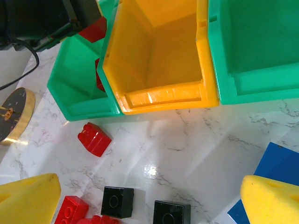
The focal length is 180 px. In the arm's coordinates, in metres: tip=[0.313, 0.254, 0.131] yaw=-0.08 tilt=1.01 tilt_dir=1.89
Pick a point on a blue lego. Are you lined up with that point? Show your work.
Blue lego: at (275, 163)
Going straight down, the gripper lands at: (211, 194)
Offset right in the picture ~ 0.059 m
Offset up in the picture ~ 0.019 m
Picture right, in the arm's axes = (cos(yaw), sin(yaw)) = (cos(-0.08), sin(-0.08)) = (0.997, -0.080)
Picture up, in the arm's axes = (-sin(yaw), cos(yaw)) = (0.080, 0.997)
Move = offset right * picture right + offset up * picture up = 0.059 * (0.997, -0.080) + 0.019 * (0.080, 0.997) = (0.060, 0.014) m
New position = tip + move = (0.313, 0.254) + (0.060, 0.014) = (0.373, 0.268) m
Length of the move = sqrt(0.060**2 + 0.014**2) = 0.062 m
Lined up (within 0.02 m)? 0.062 >= 0.02, so no
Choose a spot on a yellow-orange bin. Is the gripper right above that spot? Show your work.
Yellow-orange bin: at (158, 100)
Going straight down, the gripper lands at: (211, 194)
Offset right in the picture ~ -0.036 m
Offset up in the picture ~ 0.099 m
Picture right, in the arm's axes = (cos(yaw), sin(yaw)) = (cos(-0.08), sin(-0.08)) = (0.997, -0.080)
Picture up, in the arm's axes = (-sin(yaw), cos(yaw)) = (0.080, 0.997)
Move = offset right * picture right + offset up * picture up = -0.036 * (0.997, -0.080) + 0.099 * (0.080, 0.997) = (-0.028, 0.102) m
New position = tip + move = (0.313, 0.254) + (-0.028, 0.102) = (0.285, 0.356) m
Length of the move = sqrt((-0.028)**2 + 0.102**2) = 0.106 m
Lined up (within 0.02 m)? 0.106 >= 0.02, so no
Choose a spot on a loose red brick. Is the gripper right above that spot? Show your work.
Loose red brick: at (95, 139)
Going straight down, the gripper lands at: (211, 194)
Offset right in the picture ~ -0.152 m
Offset up in the picture ~ 0.077 m
Picture right, in the arm's axes = (cos(yaw), sin(yaw)) = (cos(-0.08), sin(-0.08)) = (0.997, -0.080)
Picture up, in the arm's axes = (-sin(yaw), cos(yaw)) = (0.080, 0.997)
Move = offset right * picture right + offset up * picture up = -0.152 * (0.997, -0.080) + 0.077 * (0.080, 0.997) = (-0.145, 0.089) m
New position = tip + move = (0.313, 0.254) + (-0.145, 0.089) = (0.168, 0.343) m
Length of the move = sqrt((-0.145)**2 + 0.089**2) = 0.170 m
Lined up (within 0.02 m)? 0.170 >= 0.02, so no
